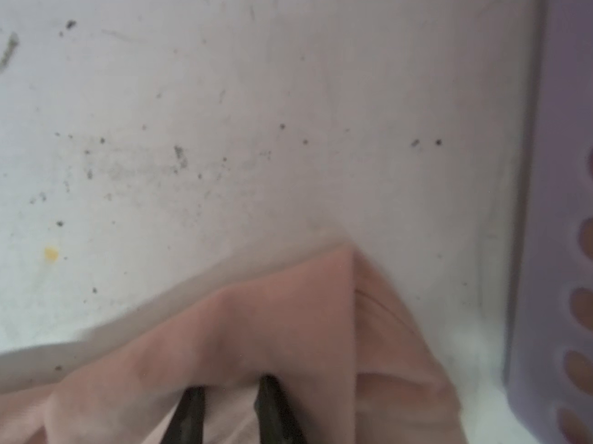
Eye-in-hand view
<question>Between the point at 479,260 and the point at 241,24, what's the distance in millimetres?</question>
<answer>88mm.</answer>
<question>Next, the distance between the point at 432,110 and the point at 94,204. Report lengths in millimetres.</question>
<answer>93mm.</answer>
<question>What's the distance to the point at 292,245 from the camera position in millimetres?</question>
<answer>89mm.</answer>
